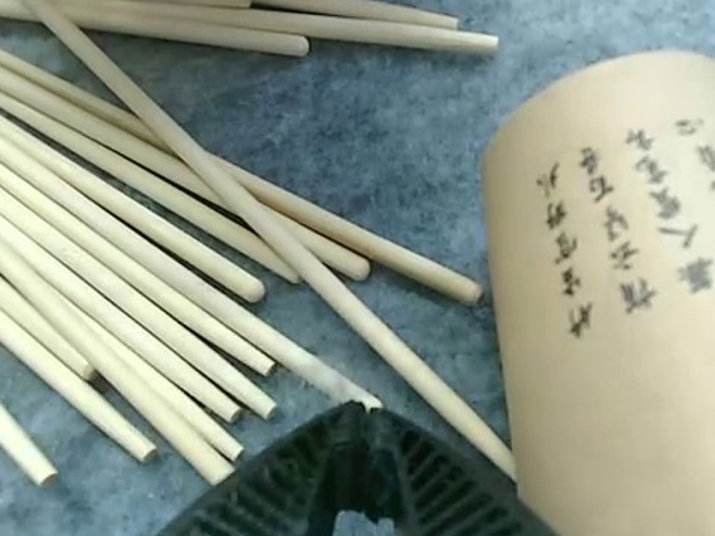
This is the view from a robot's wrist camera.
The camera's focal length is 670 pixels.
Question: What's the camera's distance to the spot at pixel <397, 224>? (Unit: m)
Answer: 0.167 m or so.

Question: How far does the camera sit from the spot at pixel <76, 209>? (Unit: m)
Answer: 0.177 m from the camera.

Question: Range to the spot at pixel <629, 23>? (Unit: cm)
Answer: Somewhere near 17.8 cm.

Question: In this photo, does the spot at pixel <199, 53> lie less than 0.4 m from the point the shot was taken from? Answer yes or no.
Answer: yes

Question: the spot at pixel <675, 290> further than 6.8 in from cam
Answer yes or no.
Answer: no

